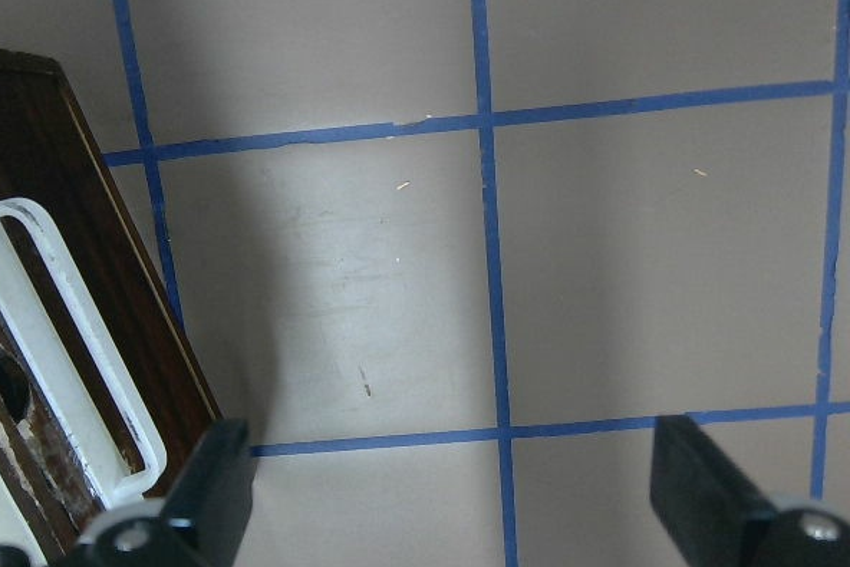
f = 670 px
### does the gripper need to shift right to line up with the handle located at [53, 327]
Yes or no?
No.

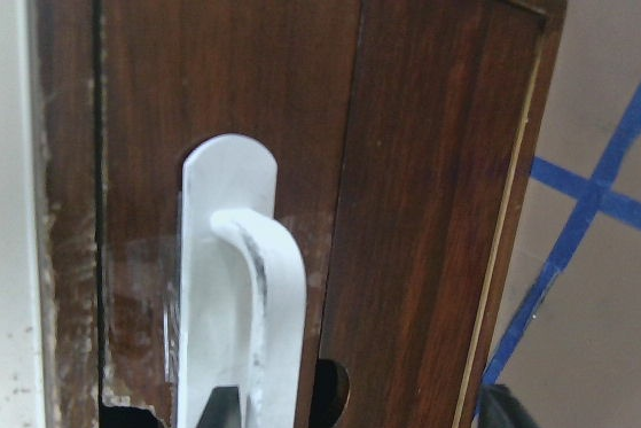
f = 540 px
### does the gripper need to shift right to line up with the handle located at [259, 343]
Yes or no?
No.

